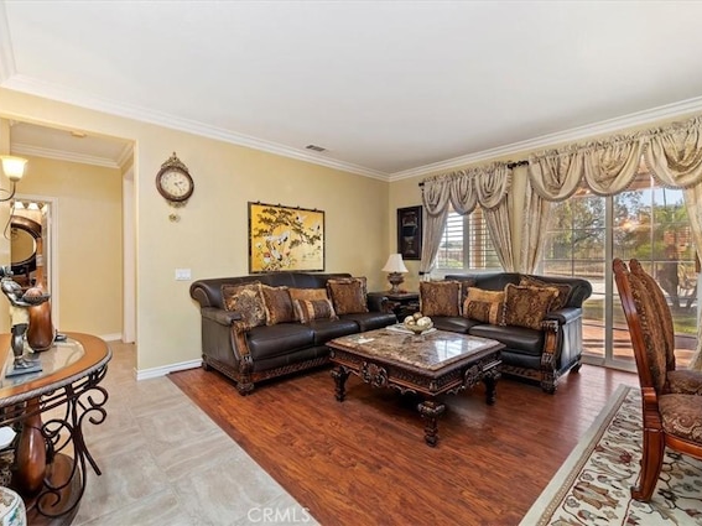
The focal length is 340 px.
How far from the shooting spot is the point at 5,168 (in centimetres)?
277

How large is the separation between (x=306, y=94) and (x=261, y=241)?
1943mm

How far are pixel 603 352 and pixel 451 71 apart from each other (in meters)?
3.51

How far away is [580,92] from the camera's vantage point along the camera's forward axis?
3.16 meters

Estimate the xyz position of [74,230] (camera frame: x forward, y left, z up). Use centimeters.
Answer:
(461, 385, 45)

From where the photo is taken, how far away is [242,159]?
420 cm

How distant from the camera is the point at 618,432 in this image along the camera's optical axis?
2.44 metres

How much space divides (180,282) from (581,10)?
404 centimetres

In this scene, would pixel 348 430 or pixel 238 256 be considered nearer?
pixel 348 430

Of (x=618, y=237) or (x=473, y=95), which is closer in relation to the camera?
(x=473, y=95)

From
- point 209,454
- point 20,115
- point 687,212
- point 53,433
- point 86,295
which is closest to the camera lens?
point 53,433

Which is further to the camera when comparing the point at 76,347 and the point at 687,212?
the point at 687,212

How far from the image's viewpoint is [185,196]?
3.66 metres

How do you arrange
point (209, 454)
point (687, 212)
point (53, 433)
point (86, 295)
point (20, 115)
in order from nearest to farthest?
point (53, 433), point (209, 454), point (20, 115), point (687, 212), point (86, 295)

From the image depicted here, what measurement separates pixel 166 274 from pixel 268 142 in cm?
205

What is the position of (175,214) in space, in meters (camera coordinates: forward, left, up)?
(3.64, 1.92, 0.52)

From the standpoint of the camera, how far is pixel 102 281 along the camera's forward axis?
4850 mm

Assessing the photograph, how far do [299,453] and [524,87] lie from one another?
11.2 feet

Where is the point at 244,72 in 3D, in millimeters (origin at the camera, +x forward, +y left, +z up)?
(2717, 862, 1532)

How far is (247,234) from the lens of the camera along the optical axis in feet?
13.9

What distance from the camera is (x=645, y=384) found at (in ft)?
5.71

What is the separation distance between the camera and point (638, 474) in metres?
1.97

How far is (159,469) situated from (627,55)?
4.24m
